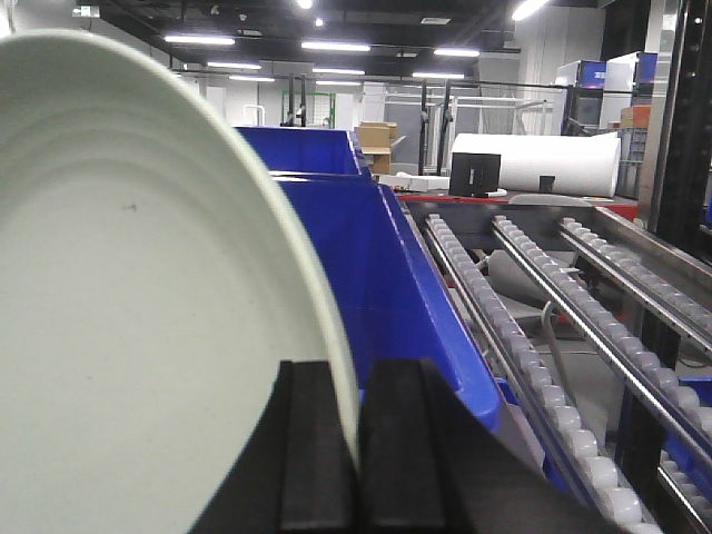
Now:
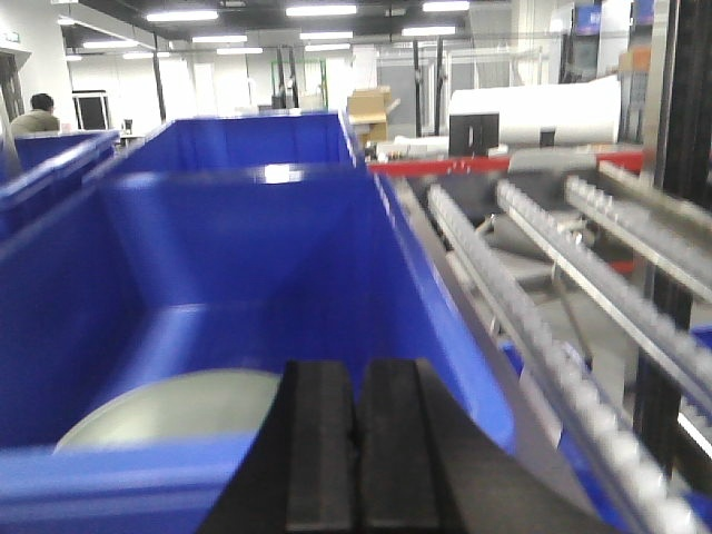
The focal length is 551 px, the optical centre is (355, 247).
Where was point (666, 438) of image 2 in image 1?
[646, 487]
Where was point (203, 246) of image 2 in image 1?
hidden
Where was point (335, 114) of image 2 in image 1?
[343, 131]
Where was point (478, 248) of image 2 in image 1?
[472, 274]
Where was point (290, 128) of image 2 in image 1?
[299, 140]
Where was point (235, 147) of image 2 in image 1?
hidden
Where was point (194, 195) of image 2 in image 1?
hidden
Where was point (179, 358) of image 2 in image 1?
hidden
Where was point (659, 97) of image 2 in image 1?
[656, 146]
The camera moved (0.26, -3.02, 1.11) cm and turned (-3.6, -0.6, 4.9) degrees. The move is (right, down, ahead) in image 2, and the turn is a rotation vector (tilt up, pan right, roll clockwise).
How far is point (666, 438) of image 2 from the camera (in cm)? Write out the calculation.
In image 1: (646, 487)
Lens distortion: small
Corrected for the turn = (646, 487) rotated by (3.6, 0.6, -4.9) degrees = (664, 423)
Parallax in y = 423 - 438 = -15 px
Pixels from centre = 423 - 247 = 176 px
Depth = (focal length × move down - pixels from centre × move ahead) / parallax = (551 × (-3.02) - 176 × 1.11) / (-15) = (-1664.02 - 195.36) / (-15) = -1859.38 / (-15) = 124.0 cm
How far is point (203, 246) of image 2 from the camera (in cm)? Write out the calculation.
In image 1: hidden, so can't triangulate
Depth by eye ≈ 67.5 cm
